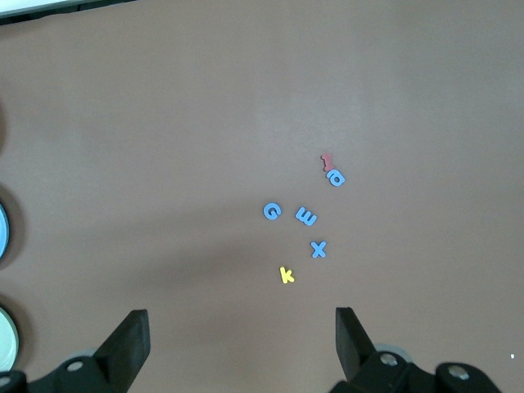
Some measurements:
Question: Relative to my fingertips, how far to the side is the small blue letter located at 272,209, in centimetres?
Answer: Should be 3.1 cm right.

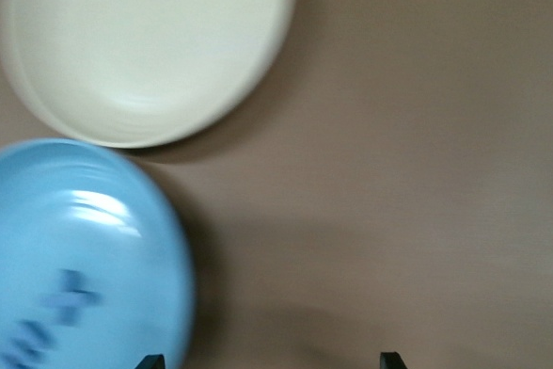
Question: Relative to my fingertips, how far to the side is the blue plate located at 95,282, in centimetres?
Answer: Should be 13.1 cm left.

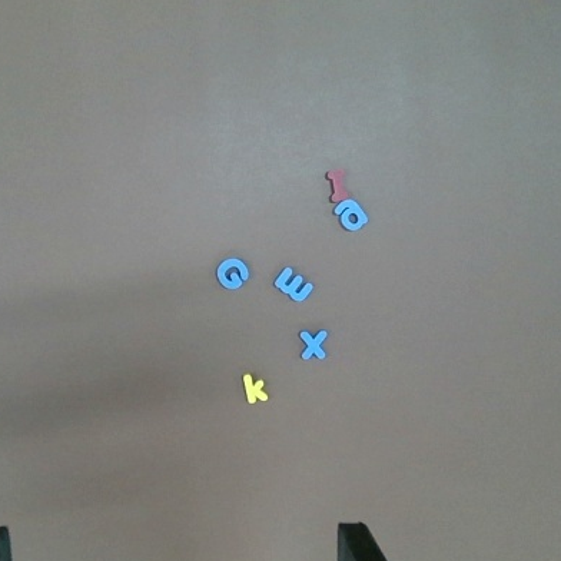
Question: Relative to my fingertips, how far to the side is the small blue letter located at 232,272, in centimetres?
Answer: Should be 3.7 cm right.

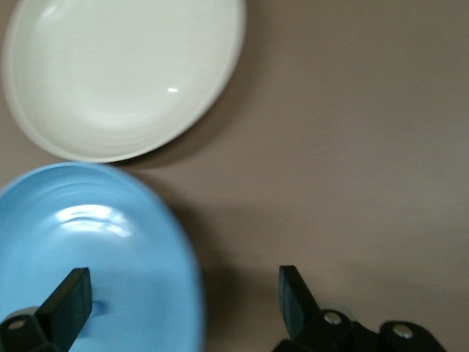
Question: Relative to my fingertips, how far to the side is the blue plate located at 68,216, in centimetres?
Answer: Should be 9.7 cm left.

